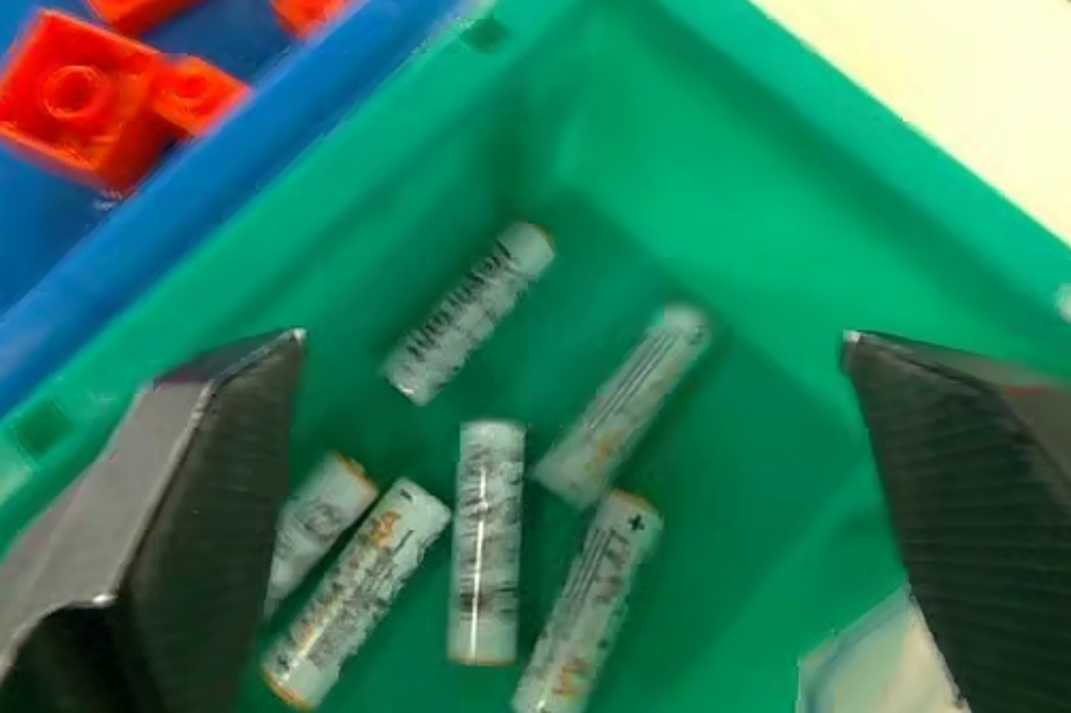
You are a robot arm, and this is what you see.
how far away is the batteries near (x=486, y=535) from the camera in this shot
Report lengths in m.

~0.181 m

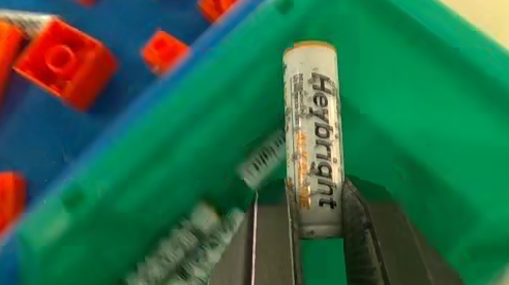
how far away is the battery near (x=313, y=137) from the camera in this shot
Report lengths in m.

~0.102 m

